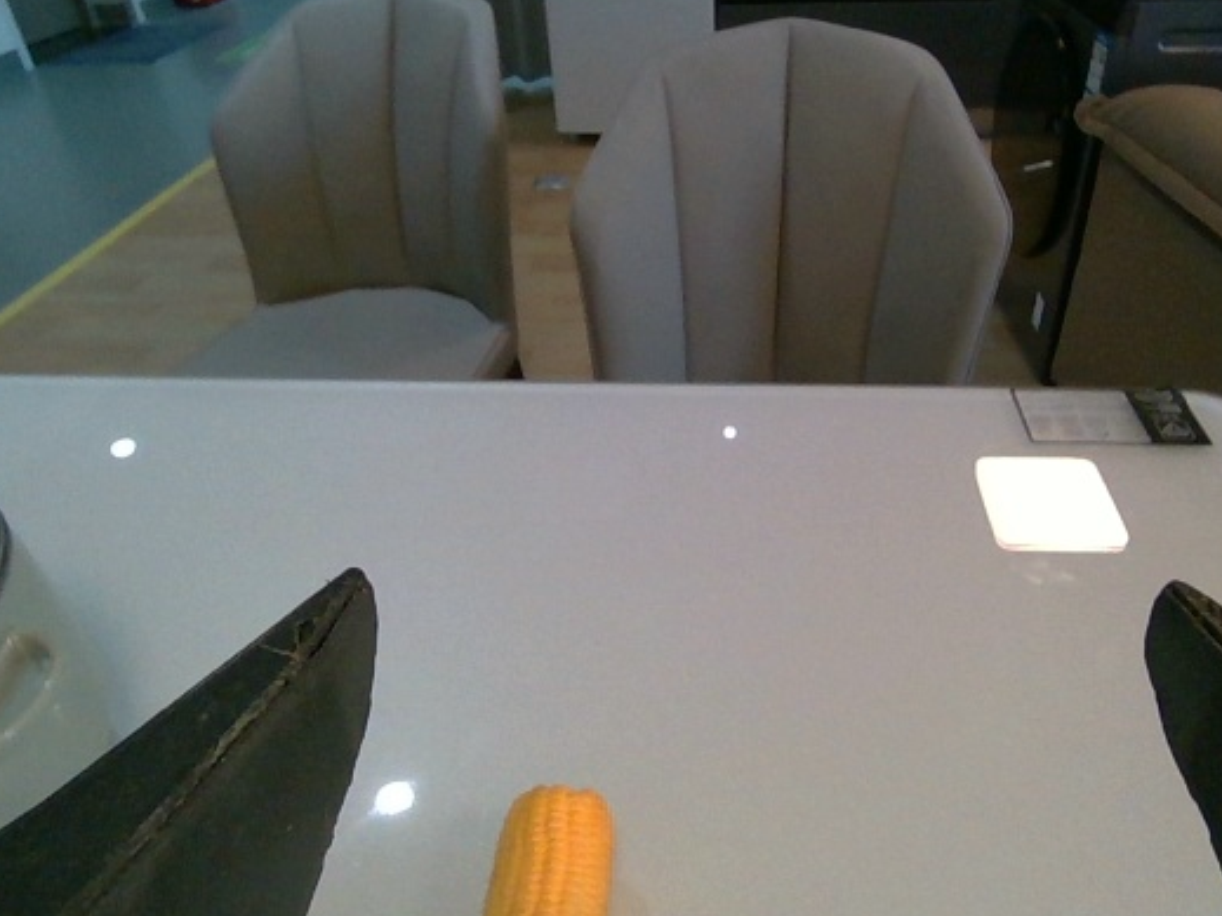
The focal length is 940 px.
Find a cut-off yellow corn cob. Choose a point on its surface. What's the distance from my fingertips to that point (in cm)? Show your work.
Where the fingertips would meet: pixel (757, 610), depth ≈ 10.0 cm
Cut-off yellow corn cob: pixel (549, 870), depth ≈ 36.3 cm
Forward = object depth - fingertip depth = 36.3 - 10.0 = 26.3 cm
Right of the fingertips ≈ -6.0 cm
Down from the fingertips ≈ 16.1 cm
Straight-line distance = sqrt(forward^2 + right^2 + down^2) = sqrt(26.3^2 + (-6.0)^2 + 16.1^2) = 31.4 cm
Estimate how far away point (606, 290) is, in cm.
99.9
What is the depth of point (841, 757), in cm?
48.6
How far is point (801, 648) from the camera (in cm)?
55.0
